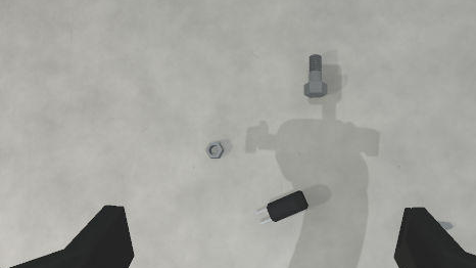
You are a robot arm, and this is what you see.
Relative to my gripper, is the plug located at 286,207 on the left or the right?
right
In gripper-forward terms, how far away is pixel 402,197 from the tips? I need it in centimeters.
approx. 23 cm
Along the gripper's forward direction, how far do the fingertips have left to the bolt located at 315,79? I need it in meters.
approx. 0.30 m
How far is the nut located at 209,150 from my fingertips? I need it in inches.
approx. 12 in
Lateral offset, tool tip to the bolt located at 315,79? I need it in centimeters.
6 cm right
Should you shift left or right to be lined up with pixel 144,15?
left
